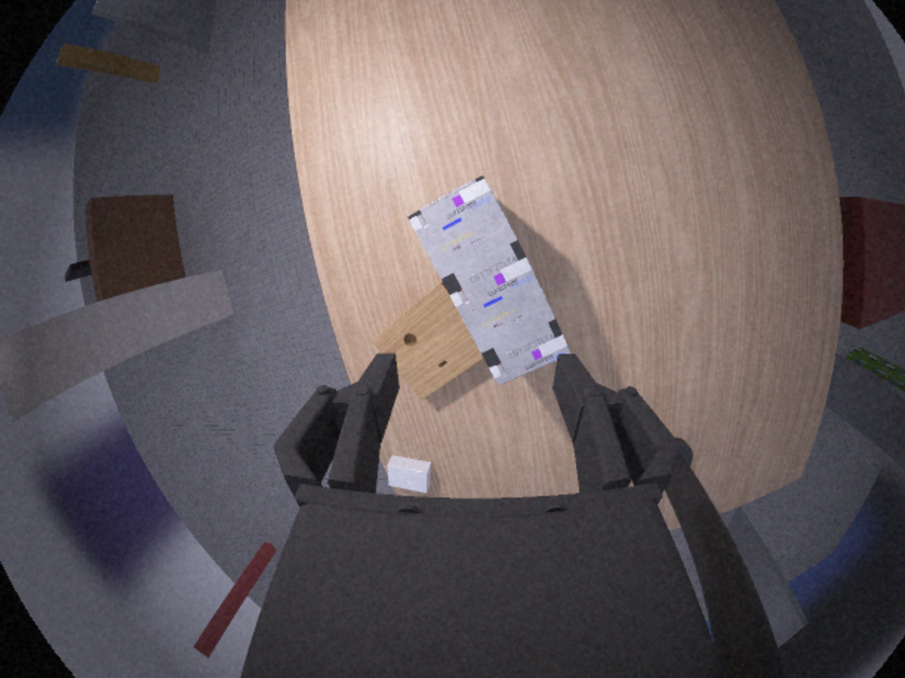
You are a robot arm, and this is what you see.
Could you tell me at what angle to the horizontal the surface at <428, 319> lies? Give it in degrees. 0 deg
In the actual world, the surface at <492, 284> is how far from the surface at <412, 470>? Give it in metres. 0.335 metres
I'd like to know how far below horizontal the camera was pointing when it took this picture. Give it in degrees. 70 deg
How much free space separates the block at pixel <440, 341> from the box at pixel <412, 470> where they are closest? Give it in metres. 0.130 metres
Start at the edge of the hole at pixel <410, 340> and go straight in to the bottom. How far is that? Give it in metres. 0.017 metres
